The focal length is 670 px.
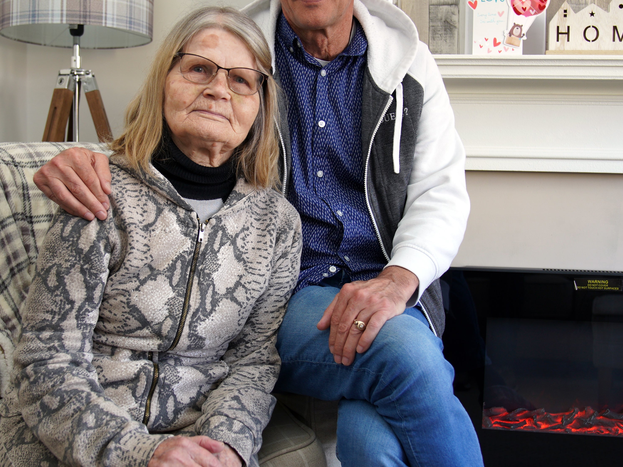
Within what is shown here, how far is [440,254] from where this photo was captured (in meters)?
1.33

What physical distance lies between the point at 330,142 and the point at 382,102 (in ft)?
0.47

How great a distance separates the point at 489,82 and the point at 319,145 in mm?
691

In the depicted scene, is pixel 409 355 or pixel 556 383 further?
pixel 556 383

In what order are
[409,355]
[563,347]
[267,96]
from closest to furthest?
[409,355] → [267,96] → [563,347]

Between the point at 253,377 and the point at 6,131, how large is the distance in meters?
1.67

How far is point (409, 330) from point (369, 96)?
559 mm

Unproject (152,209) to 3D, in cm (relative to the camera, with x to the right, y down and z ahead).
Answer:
(-26, -4, 112)

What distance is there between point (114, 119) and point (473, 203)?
1.34 meters

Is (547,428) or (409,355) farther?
(547,428)

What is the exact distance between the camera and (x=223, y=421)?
1.03 meters

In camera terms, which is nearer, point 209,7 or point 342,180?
point 209,7

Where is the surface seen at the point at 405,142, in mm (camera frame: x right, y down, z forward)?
(207, -201, 1450)

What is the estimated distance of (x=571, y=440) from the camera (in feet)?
5.91

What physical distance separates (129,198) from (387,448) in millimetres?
579

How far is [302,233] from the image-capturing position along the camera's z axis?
1379 millimetres

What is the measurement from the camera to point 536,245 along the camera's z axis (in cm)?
192

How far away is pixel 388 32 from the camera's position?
1.53 m

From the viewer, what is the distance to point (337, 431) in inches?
45.1

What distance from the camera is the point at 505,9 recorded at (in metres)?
1.79

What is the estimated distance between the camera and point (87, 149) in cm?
131

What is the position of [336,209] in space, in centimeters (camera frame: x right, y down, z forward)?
(5, -5, 140)

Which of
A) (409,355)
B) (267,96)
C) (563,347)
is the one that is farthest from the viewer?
(563,347)
